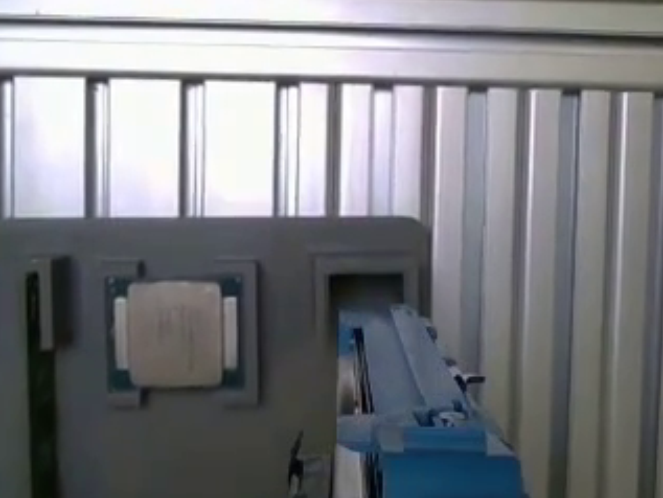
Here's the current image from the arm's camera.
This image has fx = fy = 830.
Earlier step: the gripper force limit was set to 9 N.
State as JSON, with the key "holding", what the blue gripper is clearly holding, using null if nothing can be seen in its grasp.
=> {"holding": null}
Give the depth of the surface at column 72, row 168 relative to the camera. Report lengths in cm.
=> approximately 34.2 cm
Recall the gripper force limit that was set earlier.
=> 9 N
Is the surface at column 450, row 398 less than 9.1 cm away from where the picture was taken? Yes or no?
=> no
How much is the distance from the small square chip seen at column 172, row 335 to the surface at column 72, row 168? Report lengths in cm.
=> approximately 8.2 cm
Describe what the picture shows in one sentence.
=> A blue gripper reaches over a grey tray holding a square processor chip with a metal lid, with ribbed silver metal profiles behind it.
camera to the small square chip seen at column 172, row 335 distance pls
Report lengths in cm.
=> approximately 32.7 cm
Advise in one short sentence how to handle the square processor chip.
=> Hold it gently by its edges and avoid touching the contacts underneath.
